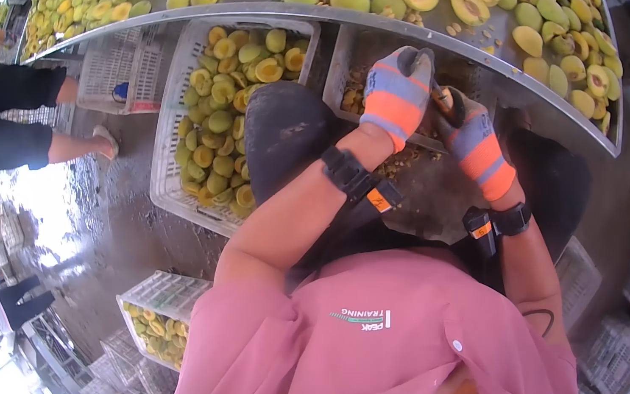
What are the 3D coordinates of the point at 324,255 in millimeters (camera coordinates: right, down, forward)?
(13, 79, 344)

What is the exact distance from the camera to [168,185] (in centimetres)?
68.8

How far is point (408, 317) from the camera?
7.53 inches

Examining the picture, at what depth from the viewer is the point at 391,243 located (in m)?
0.38

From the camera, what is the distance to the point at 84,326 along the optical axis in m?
1.51

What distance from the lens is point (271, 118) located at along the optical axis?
293 mm

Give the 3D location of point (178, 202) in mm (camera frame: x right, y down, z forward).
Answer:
(-386, 15, 667)

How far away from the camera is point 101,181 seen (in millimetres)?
1036

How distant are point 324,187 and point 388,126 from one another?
0.309ft

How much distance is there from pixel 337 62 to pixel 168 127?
473 mm

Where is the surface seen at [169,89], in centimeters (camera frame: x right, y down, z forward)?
(-36.9, -28.3, 55.9)

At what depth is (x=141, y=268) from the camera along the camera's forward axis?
1.11 m

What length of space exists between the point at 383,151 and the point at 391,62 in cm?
10.1

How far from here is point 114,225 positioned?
1.09m

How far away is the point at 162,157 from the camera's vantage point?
625mm

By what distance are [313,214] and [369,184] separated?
7.1 cm
